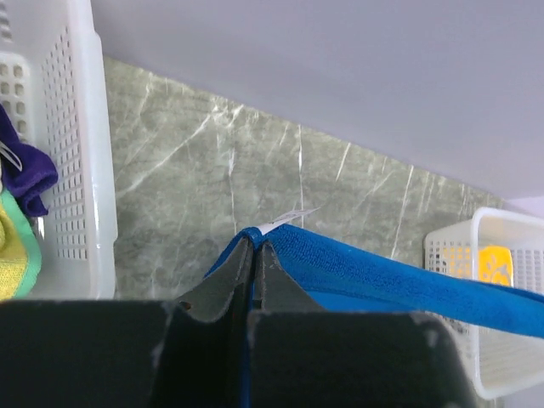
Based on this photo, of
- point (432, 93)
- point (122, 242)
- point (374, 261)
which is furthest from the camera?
point (432, 93)

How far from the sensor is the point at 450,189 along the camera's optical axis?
2.037 ft

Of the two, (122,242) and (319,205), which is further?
(319,205)

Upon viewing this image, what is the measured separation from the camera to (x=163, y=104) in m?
0.349

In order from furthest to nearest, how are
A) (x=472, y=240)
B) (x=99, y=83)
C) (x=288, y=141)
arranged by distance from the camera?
(x=472, y=240) > (x=288, y=141) > (x=99, y=83)

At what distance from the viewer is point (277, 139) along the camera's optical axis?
42.2 centimetres

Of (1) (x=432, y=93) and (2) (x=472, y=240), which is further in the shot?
(2) (x=472, y=240)

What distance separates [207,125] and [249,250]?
0.277 meters

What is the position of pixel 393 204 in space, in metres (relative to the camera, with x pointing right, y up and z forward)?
(0.196, 0.003, 0.531)

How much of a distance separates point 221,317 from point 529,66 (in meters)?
0.346

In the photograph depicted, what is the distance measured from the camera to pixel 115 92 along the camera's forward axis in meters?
0.324

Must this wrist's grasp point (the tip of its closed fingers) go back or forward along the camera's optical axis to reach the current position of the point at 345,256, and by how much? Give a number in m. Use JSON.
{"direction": "forward", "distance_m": 0.035}

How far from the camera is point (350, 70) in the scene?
1.044ft

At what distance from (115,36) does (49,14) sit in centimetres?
7.7

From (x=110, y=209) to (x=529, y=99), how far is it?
0.396 metres

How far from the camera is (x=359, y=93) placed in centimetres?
35.7

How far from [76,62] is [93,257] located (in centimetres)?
12.8

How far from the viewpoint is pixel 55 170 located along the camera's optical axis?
0.822 feet

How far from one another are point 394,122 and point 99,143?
342 mm

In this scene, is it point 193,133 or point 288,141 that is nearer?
point 193,133

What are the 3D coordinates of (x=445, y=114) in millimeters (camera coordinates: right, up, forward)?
(203, 106, 382)

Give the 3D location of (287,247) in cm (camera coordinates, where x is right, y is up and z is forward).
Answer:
(0.8, -2.1, 16.7)

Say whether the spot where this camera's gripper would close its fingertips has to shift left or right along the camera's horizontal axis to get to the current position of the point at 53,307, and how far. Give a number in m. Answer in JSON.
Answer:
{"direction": "left", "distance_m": 0.017}

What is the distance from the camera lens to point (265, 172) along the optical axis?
40.9 centimetres

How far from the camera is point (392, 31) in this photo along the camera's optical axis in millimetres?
257

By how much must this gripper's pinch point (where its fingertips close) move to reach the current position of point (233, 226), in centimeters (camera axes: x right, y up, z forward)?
(-3.7, -0.6, 23.2)

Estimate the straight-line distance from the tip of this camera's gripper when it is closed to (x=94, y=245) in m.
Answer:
0.125
